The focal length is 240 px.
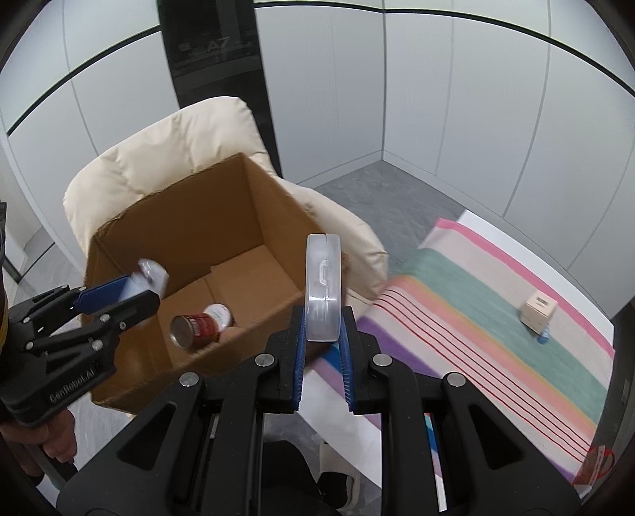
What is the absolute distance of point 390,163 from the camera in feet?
4.983

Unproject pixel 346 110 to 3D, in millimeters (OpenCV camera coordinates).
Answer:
(149, -751, 1164)

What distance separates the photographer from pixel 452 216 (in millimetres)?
1144

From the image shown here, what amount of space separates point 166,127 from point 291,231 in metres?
0.416

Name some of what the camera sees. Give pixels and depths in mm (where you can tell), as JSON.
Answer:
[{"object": "red tin can", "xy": [195, 324], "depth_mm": 322}, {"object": "striped cloth", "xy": [457, 302], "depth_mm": 349}, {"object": "small beige box", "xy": [538, 310]}, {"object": "white bench", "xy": [573, 295]}, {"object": "cream padded chair", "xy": [167, 158], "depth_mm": 449}]

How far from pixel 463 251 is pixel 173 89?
103.4cm

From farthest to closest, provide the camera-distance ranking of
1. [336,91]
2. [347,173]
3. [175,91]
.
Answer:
[347,173] > [336,91] > [175,91]

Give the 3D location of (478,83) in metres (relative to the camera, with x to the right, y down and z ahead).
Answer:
(0.719, -0.749, 0.728)

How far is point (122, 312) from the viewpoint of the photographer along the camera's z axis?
113mm

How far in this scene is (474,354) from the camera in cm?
28.7

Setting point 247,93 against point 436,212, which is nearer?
point 247,93

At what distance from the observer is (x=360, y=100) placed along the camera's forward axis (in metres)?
1.164

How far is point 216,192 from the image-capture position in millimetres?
374

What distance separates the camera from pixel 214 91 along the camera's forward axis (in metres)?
0.743

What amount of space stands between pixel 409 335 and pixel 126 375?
0.399 metres

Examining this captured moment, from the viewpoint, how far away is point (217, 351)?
0.169 metres

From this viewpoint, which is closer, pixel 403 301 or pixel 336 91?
pixel 403 301

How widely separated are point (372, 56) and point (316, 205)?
1172 mm
